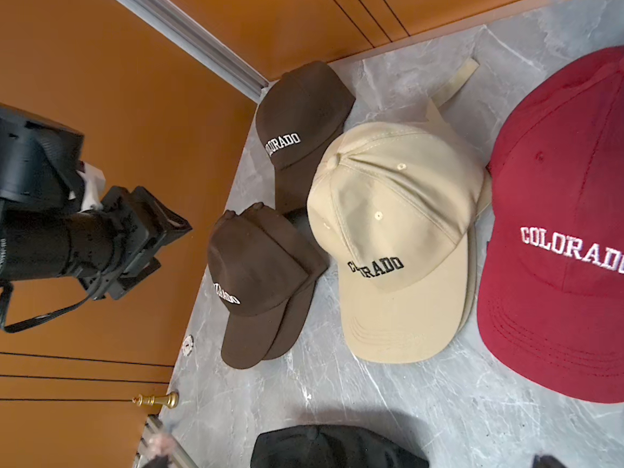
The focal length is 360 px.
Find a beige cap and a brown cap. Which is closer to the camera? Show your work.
Beige cap: pixel (399, 195), depth: about 36.0 cm
Brown cap: pixel (266, 265), depth: about 48.9 cm
Comparison: 36.0 < 48.9
Closer: beige cap
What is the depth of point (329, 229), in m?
0.405
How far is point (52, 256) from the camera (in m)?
0.303
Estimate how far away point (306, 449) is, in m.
0.424
